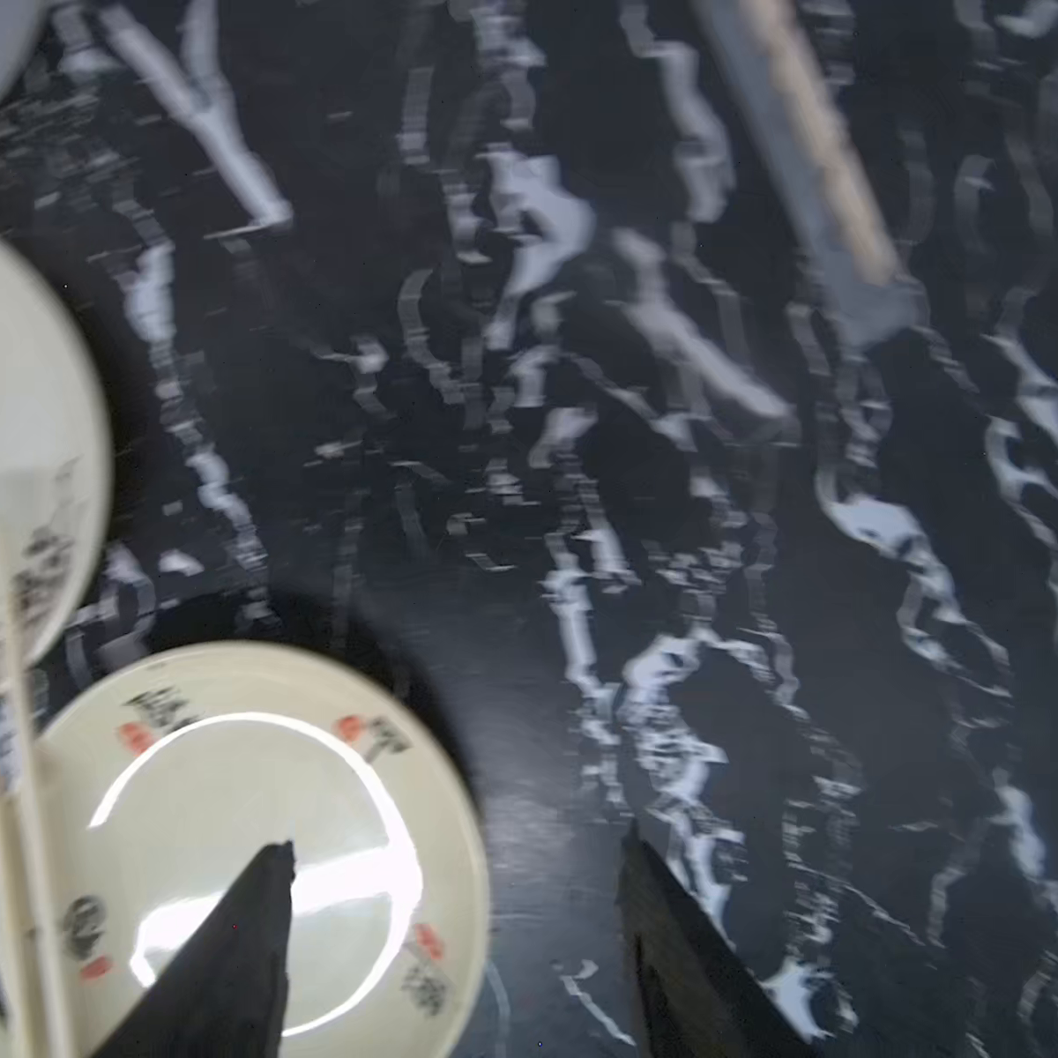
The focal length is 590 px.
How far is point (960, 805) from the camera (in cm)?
19.7
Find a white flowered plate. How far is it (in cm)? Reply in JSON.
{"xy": [230, 747], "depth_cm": 18.9}
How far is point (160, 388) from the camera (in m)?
0.19
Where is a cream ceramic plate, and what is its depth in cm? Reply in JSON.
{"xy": [1, 428], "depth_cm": 18.3}
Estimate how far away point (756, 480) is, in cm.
19.1
